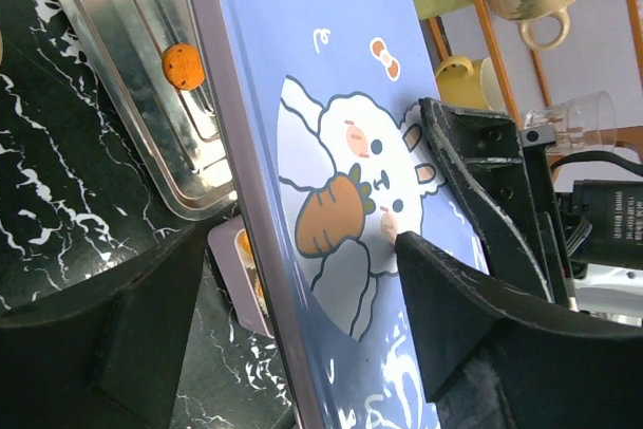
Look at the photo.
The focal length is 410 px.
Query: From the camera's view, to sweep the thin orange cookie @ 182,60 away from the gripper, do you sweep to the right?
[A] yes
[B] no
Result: [B] no
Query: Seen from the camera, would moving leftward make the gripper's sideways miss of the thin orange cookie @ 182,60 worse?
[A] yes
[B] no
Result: [B] no
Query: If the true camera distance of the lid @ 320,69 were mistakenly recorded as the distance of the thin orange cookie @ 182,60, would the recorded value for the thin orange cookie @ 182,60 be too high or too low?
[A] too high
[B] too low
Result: [B] too low
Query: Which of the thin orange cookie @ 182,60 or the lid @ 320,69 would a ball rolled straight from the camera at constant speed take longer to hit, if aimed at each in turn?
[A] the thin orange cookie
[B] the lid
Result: [A] the thin orange cookie
